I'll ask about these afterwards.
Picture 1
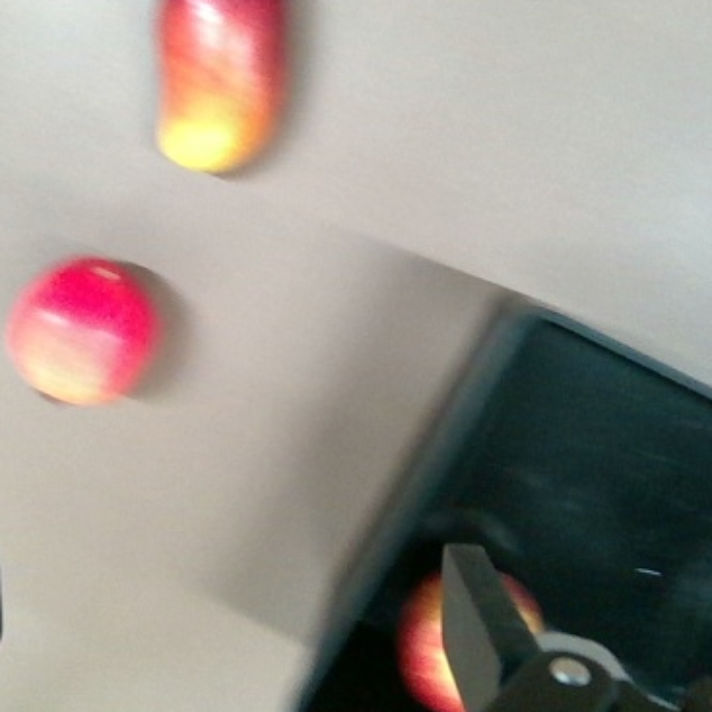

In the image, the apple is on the left.
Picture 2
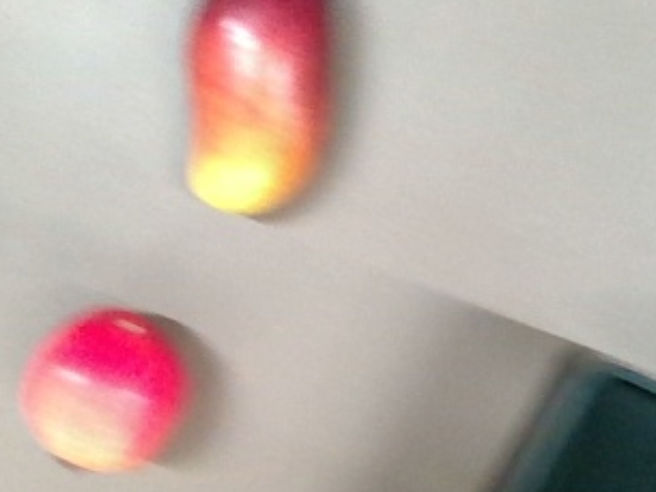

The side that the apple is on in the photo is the left.
